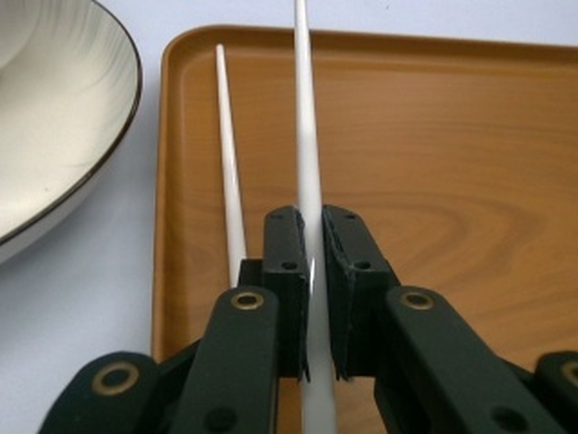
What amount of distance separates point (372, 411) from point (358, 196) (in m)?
0.082

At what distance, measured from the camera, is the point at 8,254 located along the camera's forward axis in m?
0.097

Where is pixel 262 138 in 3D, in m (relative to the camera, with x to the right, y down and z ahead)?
(-0.012, -0.035, 0.172)

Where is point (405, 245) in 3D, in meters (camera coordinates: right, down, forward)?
(0.044, 0.011, 0.151)

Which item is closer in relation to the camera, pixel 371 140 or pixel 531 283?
pixel 531 283

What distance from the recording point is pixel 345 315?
0.261 ft

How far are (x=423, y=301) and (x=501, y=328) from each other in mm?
83

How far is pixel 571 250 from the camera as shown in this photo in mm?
165

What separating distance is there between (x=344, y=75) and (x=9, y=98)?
15.8 centimetres

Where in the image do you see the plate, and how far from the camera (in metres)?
(22,181), 0.132 metres

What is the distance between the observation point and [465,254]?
15.4cm

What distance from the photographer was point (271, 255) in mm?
83

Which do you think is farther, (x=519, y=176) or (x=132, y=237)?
(x=519, y=176)

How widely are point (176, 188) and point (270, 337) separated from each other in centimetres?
9.6

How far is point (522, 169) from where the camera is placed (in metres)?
0.192

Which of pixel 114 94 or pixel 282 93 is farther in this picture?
pixel 282 93

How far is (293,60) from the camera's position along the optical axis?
0.211 metres

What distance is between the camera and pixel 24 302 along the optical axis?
4.49 inches
